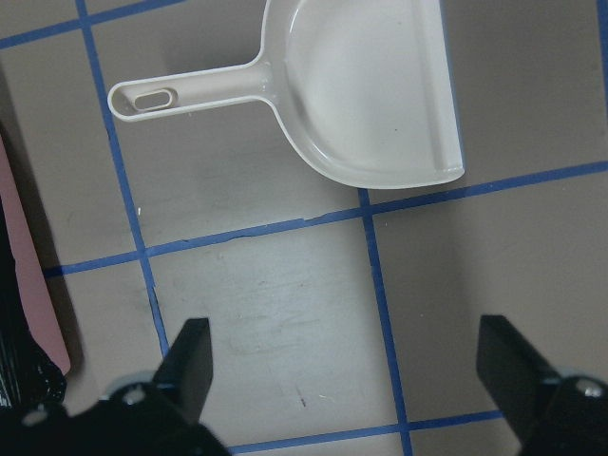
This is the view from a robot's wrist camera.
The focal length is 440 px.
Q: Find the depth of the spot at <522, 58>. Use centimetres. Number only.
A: 42.2
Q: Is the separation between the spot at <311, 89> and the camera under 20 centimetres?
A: no
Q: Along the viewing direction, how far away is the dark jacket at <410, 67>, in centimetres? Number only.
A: not in frame
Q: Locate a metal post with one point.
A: not in the image
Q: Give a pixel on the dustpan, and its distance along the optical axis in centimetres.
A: <370, 96>, 41.7 centimetres
